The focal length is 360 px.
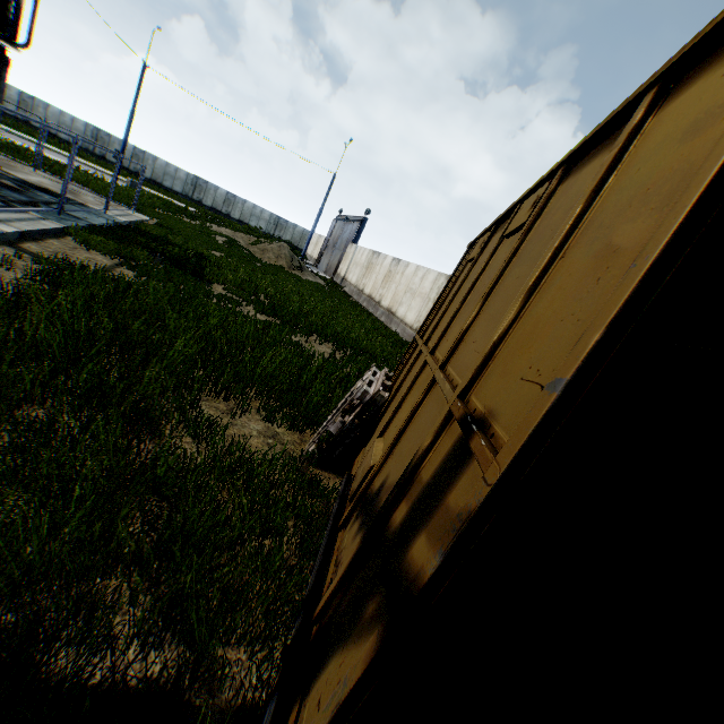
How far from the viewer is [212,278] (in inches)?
464

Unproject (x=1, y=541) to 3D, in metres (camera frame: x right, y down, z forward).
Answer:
(-1.92, 0.96, 1.93)

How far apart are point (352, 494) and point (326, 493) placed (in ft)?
4.22

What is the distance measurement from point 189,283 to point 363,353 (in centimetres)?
538

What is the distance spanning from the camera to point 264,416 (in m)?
5.09

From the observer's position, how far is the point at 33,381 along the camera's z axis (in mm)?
3447

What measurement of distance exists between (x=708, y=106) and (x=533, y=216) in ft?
4.28

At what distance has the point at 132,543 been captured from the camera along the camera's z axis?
2.30 m

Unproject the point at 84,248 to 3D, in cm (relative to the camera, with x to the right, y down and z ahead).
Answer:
(-699, -286, 912)

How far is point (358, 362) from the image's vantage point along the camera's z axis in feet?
31.5

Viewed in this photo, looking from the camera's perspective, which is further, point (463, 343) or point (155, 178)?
point (155, 178)

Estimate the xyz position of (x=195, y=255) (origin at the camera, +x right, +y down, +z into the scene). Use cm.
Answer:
(-626, -401, 1359)

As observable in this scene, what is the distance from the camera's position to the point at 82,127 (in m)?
41.6

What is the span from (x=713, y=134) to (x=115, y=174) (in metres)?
17.0

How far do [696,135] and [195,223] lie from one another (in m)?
24.0

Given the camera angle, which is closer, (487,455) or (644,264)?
(644,264)

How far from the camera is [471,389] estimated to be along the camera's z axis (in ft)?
5.74

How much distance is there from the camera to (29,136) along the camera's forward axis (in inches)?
1267

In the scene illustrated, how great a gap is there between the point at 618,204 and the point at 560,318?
506mm

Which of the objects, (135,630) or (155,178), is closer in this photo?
(135,630)

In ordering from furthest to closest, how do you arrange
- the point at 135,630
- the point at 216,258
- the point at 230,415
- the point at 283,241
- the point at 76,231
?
the point at 283,241 → the point at 216,258 → the point at 76,231 → the point at 230,415 → the point at 135,630

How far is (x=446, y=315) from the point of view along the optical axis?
4.18 metres

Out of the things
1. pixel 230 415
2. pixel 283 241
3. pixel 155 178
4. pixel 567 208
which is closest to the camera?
pixel 567 208
